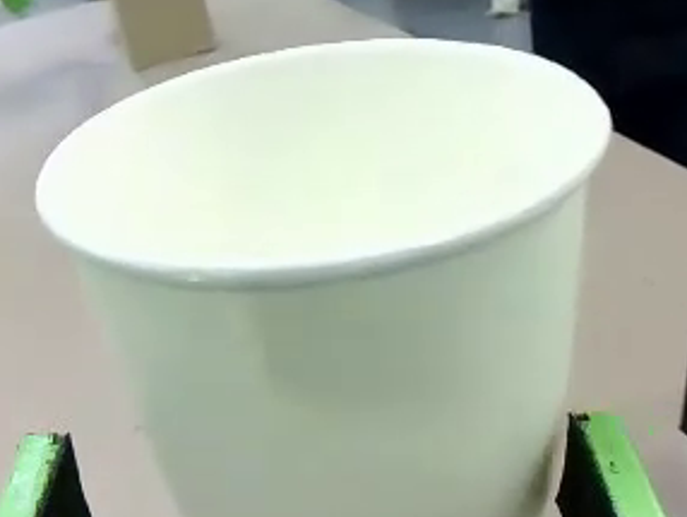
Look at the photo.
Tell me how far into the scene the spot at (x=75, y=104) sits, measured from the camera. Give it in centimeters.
70.3 cm
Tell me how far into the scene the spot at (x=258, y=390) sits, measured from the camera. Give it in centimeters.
10.9 cm
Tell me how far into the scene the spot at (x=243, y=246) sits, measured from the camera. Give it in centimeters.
15.4 cm
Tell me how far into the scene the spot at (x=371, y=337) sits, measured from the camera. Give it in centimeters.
10.3 cm
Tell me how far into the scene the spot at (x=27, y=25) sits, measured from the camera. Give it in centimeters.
102.0 cm
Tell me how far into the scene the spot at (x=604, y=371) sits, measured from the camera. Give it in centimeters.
32.5 cm
